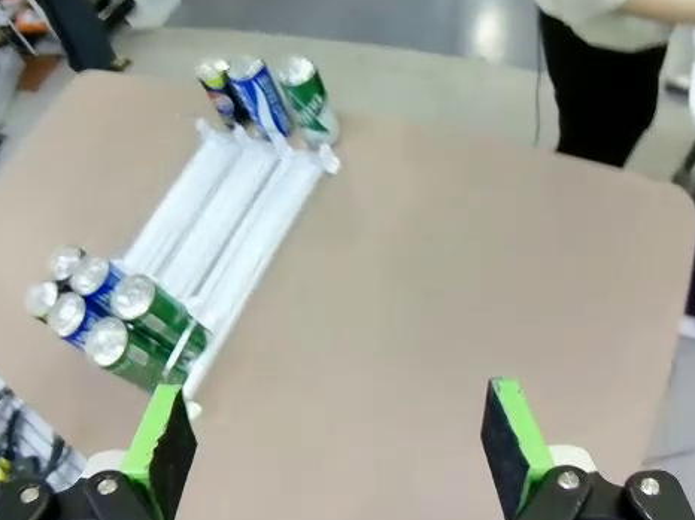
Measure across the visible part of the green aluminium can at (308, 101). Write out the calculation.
Physical size ≈ 4.8 cm
Edge pixels: (293, 109), (326, 93)
Apparent size = sqrt((326 - 293)^2 + (109 - 93)^2) = 37 px
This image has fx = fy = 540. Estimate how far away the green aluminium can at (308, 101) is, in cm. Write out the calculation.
Distance = focal length * physical size / apparent size = 540 * 4.8 / 37 = 70.1 cm
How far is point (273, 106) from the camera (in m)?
0.732
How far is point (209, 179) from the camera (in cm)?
76.6
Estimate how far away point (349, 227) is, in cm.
66.7
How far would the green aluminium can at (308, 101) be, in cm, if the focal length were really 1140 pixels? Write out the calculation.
Distance = focal length * physical size / apparent size = 1140 * 4.8 / 37 = 147.9 cm
